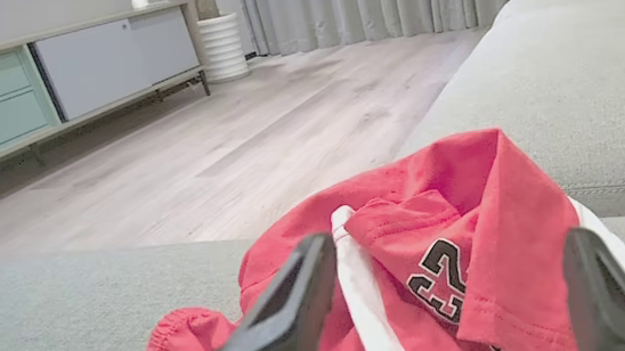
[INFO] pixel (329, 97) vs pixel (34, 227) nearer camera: pixel (34, 227)
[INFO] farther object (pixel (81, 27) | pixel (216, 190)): pixel (81, 27)
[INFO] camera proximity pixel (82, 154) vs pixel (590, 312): pixel (590, 312)
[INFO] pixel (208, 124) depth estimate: 2.6 m
